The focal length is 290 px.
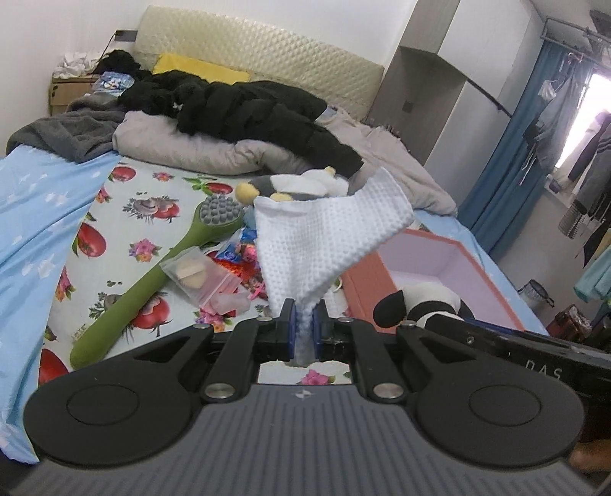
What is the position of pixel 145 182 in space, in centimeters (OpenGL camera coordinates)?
(-37.0, 13.3, -58.4)

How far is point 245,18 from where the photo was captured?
1.51m

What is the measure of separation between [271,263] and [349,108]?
215.4cm

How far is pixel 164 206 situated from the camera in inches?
21.76

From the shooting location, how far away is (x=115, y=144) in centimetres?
63.5

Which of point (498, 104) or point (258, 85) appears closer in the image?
point (258, 85)

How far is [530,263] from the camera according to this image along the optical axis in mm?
1892

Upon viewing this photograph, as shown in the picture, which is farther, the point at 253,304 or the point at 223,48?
the point at 223,48

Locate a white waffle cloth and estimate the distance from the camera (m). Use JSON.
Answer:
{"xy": [325, 244], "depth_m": 0.147}

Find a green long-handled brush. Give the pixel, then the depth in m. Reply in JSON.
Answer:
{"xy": [153, 282], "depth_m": 0.377}

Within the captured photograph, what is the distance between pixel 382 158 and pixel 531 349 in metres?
1.17

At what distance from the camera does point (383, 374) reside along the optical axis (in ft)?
0.21

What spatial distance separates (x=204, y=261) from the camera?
43.3 cm

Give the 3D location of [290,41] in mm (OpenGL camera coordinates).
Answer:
(-96, 1383, -1635)

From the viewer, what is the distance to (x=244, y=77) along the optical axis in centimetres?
161.6

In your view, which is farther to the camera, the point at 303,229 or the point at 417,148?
the point at 417,148

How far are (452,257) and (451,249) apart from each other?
2.7cm

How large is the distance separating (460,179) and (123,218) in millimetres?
2522

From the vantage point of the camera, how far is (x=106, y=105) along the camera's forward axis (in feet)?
2.51
